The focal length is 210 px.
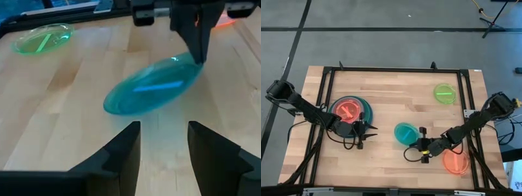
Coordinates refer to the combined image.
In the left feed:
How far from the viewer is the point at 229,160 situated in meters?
0.064

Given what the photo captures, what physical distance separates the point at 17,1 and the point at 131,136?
349.3 cm

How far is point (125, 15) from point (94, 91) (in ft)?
1.058

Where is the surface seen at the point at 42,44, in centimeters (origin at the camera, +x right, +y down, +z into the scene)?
(-22.2, -13.5, 53.9)

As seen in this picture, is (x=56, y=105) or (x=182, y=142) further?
(x=56, y=105)

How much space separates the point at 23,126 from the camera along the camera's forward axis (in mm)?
333

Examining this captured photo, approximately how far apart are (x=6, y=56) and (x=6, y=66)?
0.157 feet

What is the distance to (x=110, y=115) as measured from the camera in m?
0.315

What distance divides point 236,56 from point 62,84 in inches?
12.86

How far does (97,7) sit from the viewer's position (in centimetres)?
62.5

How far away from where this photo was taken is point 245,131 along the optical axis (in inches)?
9.91

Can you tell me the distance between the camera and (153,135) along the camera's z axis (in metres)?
0.275

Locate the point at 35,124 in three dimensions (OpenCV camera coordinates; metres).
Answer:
(-0.145, 0.041, 0.330)

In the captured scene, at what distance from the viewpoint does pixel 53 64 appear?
18.12 inches

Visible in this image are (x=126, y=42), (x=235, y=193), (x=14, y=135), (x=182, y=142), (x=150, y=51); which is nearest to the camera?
(x=235, y=193)

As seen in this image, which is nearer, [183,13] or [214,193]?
[214,193]

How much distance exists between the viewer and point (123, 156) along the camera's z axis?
0.068 m
